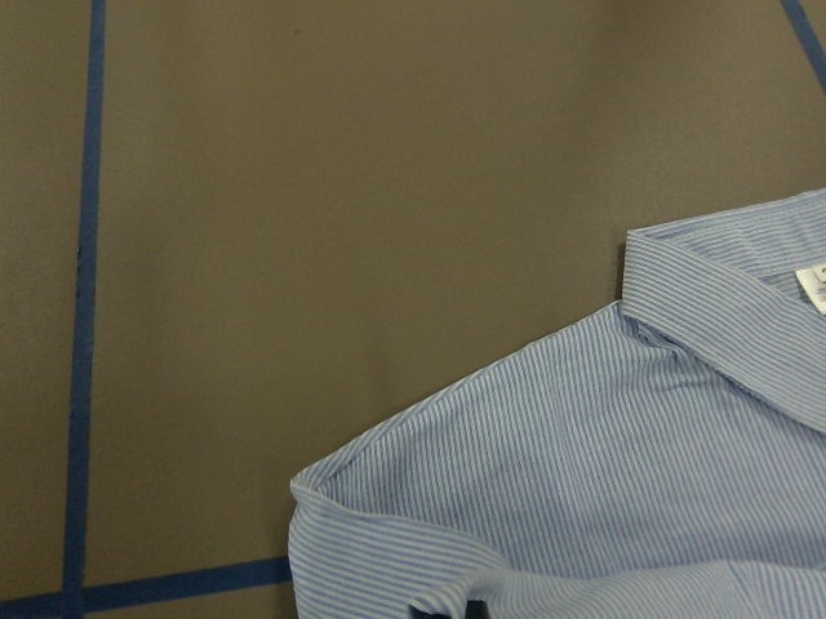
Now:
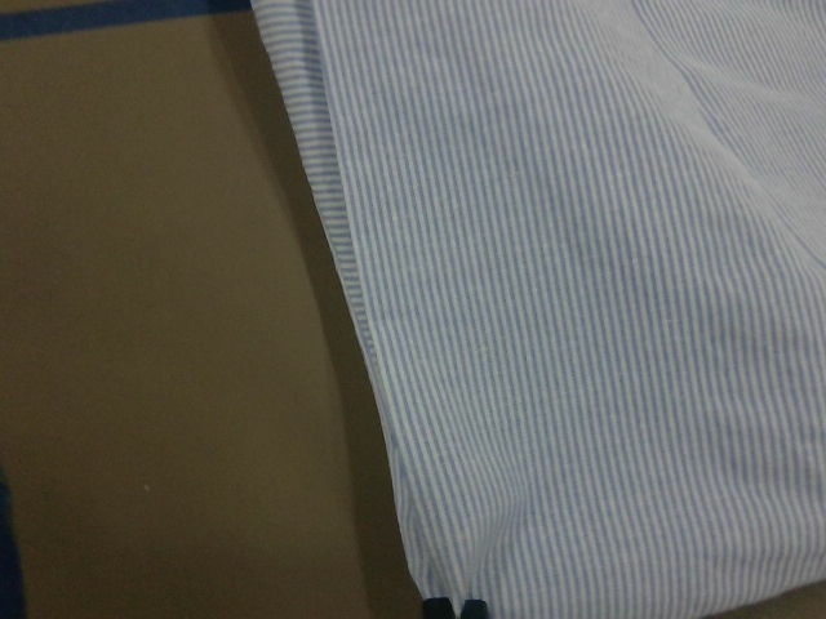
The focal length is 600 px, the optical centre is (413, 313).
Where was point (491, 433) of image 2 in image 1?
out of view
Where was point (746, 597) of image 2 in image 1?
out of view
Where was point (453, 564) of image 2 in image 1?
out of view
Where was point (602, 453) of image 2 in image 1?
out of view
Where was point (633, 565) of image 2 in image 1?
out of view
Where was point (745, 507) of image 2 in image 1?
out of view
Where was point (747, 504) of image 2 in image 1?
out of view
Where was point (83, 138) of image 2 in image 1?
out of view
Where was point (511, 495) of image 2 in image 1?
out of view
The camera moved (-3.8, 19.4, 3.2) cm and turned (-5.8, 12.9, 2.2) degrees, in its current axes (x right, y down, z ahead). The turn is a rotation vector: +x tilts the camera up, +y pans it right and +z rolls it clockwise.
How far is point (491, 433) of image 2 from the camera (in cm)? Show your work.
In image 1: out of view, so can't triangulate
Depth ≈ 17.8 cm
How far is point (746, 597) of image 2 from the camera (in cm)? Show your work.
In image 1: out of view, so can't triangulate
Depth ≈ 18.1 cm
